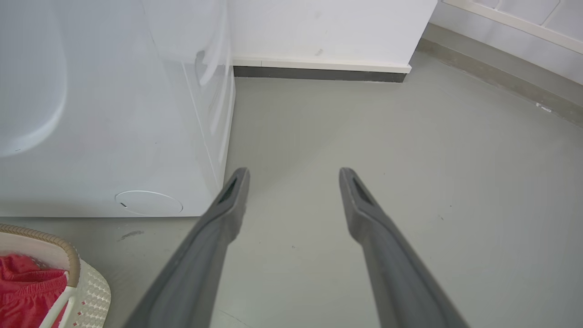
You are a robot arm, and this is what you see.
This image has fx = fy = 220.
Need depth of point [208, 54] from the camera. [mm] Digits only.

405

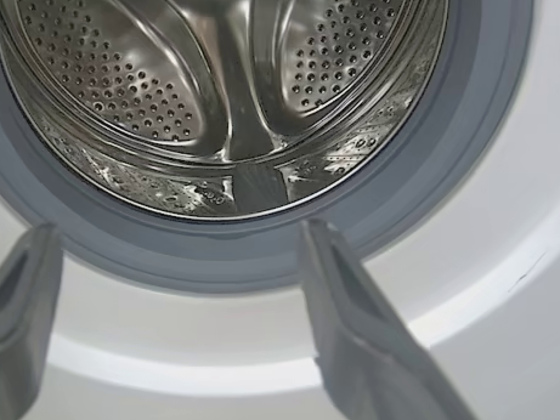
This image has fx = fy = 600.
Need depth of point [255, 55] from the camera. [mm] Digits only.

736

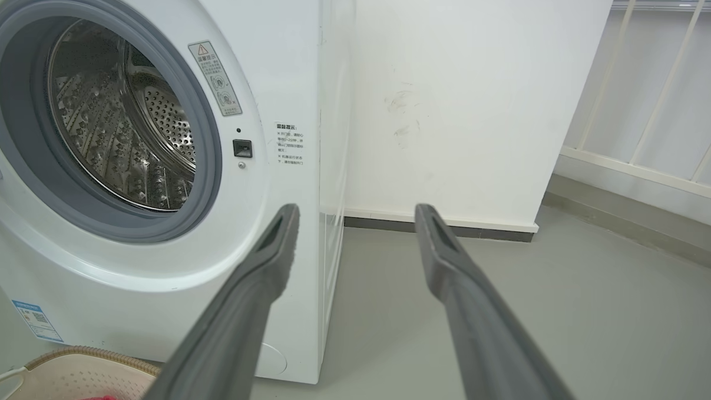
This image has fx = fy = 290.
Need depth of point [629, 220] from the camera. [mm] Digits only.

1124

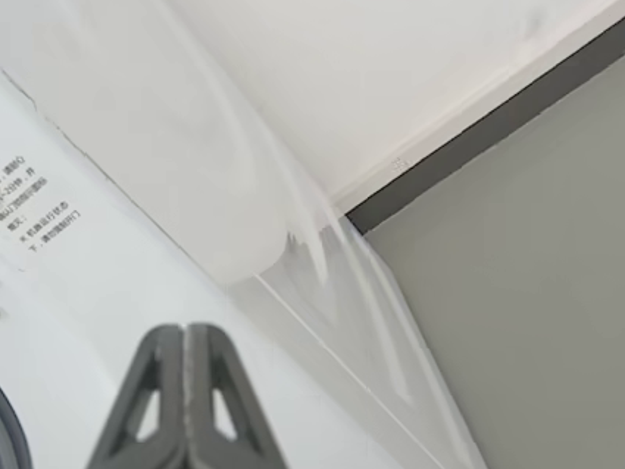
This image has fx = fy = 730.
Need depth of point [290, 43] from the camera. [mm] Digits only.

918

